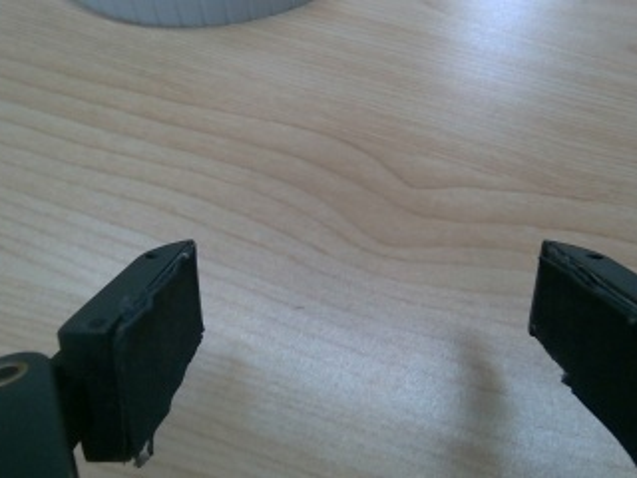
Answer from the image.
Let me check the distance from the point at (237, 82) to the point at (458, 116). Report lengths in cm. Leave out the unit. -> 8.8
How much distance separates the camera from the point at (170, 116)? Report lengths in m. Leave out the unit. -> 0.164
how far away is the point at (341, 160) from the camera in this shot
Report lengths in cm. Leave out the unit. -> 15.2
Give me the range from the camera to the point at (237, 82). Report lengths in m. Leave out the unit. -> 0.174
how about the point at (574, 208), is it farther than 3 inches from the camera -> Yes
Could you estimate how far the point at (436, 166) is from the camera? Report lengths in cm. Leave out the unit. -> 15.1
